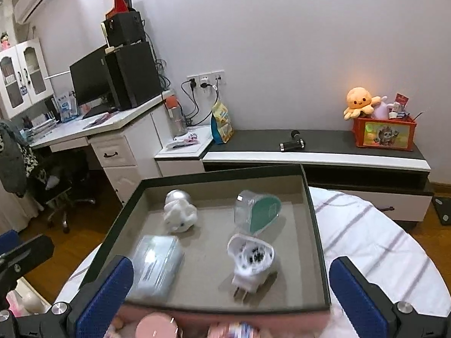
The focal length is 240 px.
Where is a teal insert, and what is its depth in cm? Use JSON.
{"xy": [257, 211], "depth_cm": 30.6}
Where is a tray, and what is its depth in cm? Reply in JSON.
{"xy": [314, 237], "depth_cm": 25.1}
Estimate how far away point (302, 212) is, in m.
0.343
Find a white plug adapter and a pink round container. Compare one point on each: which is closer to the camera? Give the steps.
White plug adapter: at (251, 264), depth ≈ 25.0 cm
Pink round container: at (158, 337), depth ≈ 18.4 cm
Compare the depths: 18.4 < 25.0
Answer: pink round container
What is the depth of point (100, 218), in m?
1.654
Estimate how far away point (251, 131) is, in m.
1.391
